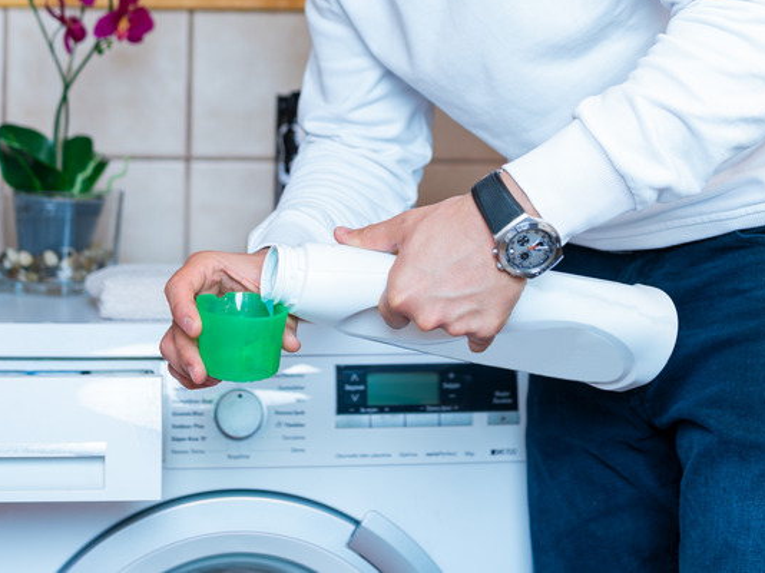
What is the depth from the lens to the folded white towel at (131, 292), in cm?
94.8
